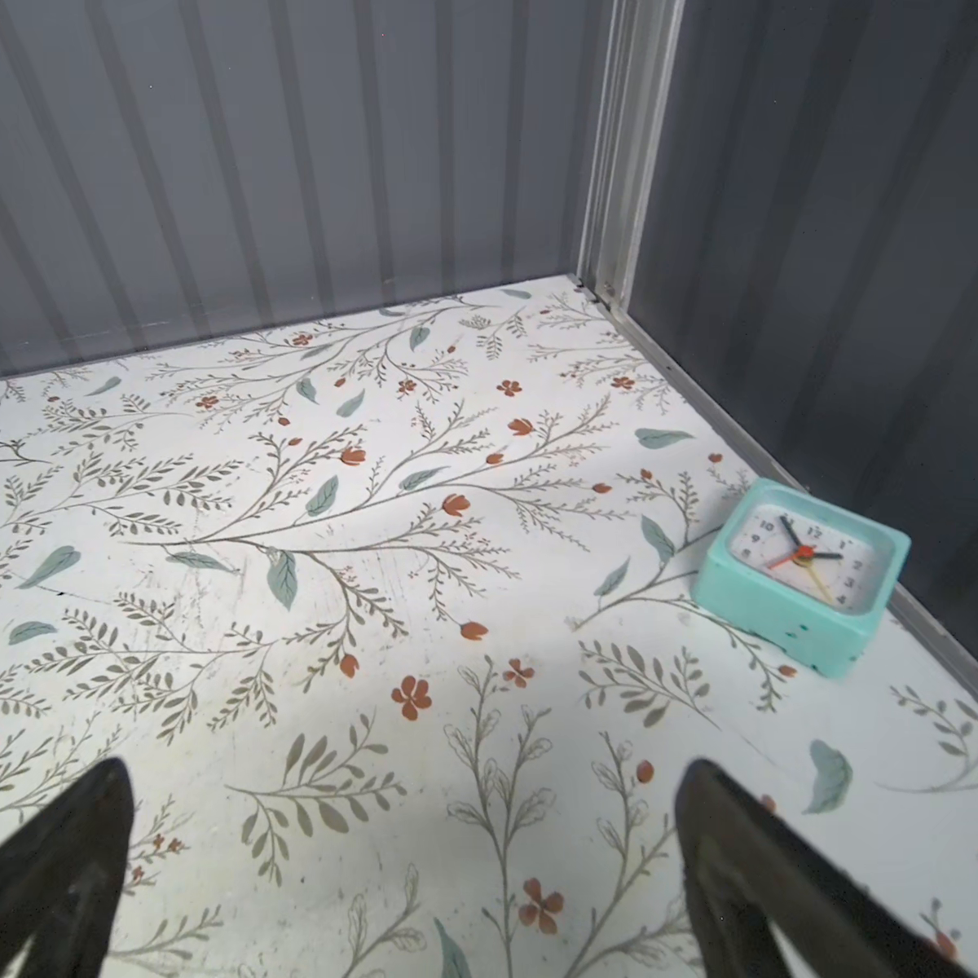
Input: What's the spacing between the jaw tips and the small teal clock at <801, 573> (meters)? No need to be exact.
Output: 0.21 meters
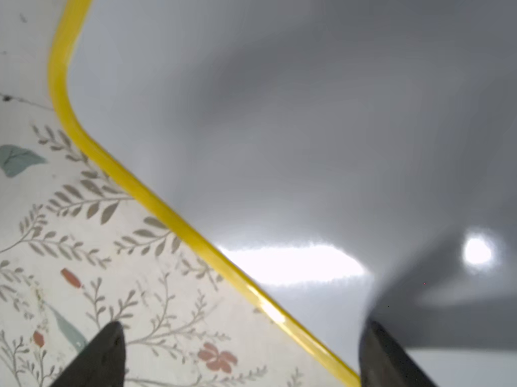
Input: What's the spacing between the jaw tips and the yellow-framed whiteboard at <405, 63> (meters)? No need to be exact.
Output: 0.08 meters
